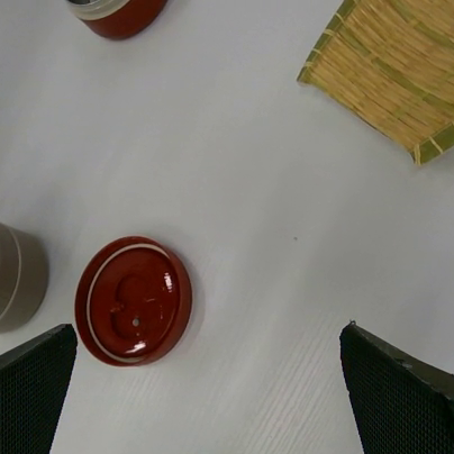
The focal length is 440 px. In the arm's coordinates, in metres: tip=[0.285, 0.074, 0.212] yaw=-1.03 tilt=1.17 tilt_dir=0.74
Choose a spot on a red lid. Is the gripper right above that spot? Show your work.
Red lid: pixel (134, 287)
Going straight down, the gripper lands at: (319, 362)
Offset right in the image ≈ -0.164 m
Offset up in the image ≈ 0.071 m
Image right, in the arm's axes = (cos(yaw), sin(yaw)) = (cos(-1.03), sin(-1.03)) = (0.515, -0.857)
Image up, in the arm's axes = (-sin(yaw), cos(yaw)) = (0.857, 0.515)
Move = offset right × image right + offset up × image up = -0.164 × (0.515, -0.857) + 0.071 × (0.857, 0.515) = (-0.024, 0.177) m
New position = tip + move = (0.285, 0.074) + (-0.024, 0.177) = (0.261, 0.251) m
Length of the move = √((-0.024)² + 0.177²) = 0.179 m
Lined up (within 0.02 m)? 0.179 ≥ 0.02, so no
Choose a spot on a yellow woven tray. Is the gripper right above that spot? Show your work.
Yellow woven tray: pixel (426, 70)
Going straight down, the gripper lands at: (319, 362)
Offset right in the image ≈ 0.095 m
Offset up in the image ≈ 0.207 m
Image right, in the arm's axes = (cos(yaw), sin(yaw)) = (cos(-1.03), sin(-1.03)) = (0.515, -0.857)
Image up, in the arm's axes = (-sin(yaw), cos(yaw)) = (0.857, 0.515)
Move = offset right × image right + offset up × image up = 0.095 × (0.515, -0.857) + 0.207 × (0.857, 0.515) = (0.226, 0.025) m
New position = tip + move = (0.285, 0.074) + (0.226, 0.025) = (0.511, 0.099) m
Length of the move = √(0.226² + 0.025²) = 0.227 m
Lined up (within 0.02 m)? 0.227 ≥ 0.02, so no
